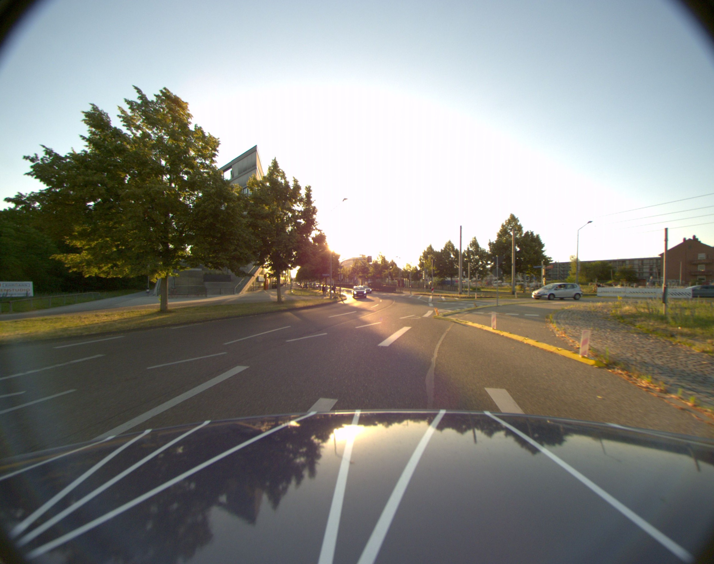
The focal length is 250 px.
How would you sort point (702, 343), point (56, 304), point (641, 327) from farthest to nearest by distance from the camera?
point (56, 304), point (641, 327), point (702, 343)

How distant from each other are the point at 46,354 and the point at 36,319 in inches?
438

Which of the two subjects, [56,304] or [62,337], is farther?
[56,304]

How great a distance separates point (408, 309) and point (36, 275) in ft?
189

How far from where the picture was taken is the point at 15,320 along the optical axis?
12.8 m

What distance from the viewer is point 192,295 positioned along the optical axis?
1202 inches

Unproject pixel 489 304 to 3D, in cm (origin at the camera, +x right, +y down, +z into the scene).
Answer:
(936, 144, 1794)

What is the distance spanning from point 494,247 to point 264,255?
147ft

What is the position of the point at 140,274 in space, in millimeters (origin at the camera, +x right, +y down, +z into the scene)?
(-10633, -524, 12231)

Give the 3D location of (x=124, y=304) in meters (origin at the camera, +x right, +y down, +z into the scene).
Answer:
(-19.71, 1.70, 21.09)

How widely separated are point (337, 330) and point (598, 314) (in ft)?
37.3

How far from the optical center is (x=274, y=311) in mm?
15049

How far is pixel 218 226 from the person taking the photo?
45.6 ft

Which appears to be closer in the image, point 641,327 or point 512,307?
point 641,327

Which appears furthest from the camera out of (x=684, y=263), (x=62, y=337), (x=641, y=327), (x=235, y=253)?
(x=684, y=263)

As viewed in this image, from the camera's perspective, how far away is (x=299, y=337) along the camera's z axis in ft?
25.9

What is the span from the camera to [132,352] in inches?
258

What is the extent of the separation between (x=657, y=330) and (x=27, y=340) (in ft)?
61.8

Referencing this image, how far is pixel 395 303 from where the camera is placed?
20956mm

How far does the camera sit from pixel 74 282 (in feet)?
144

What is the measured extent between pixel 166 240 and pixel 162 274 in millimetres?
3014

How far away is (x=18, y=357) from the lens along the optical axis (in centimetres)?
646

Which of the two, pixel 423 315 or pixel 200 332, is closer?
pixel 200 332
